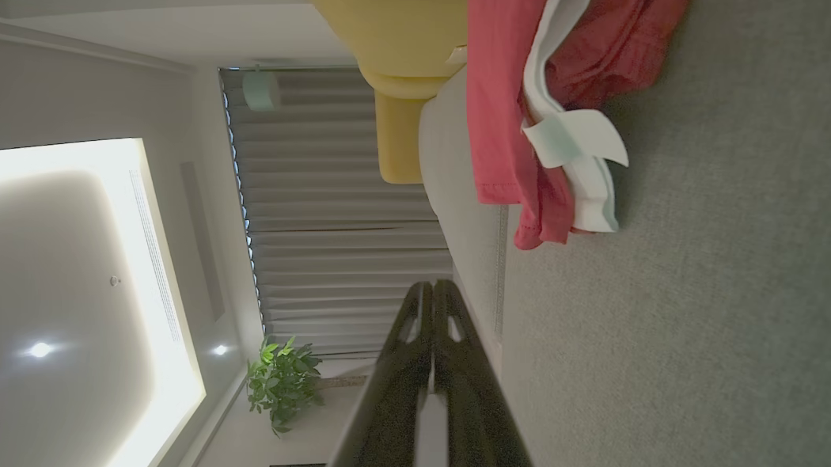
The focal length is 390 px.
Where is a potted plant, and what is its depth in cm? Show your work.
Position in the image: (282, 373)
Edge pixels: (251, 406), (316, 357)
Span in the image = √((316 - 251)² + (406 - 357)²) = 81 px
Physical span ≈ 74.2 cm
Distance from the camera = focal length × physical span / span in the image = 390 × 74.2 / 81 = 357.3 cm
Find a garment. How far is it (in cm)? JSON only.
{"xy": [609, 55], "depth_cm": 15.4}
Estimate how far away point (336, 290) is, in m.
4.198
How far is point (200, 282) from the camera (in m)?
3.615
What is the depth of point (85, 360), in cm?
249.7
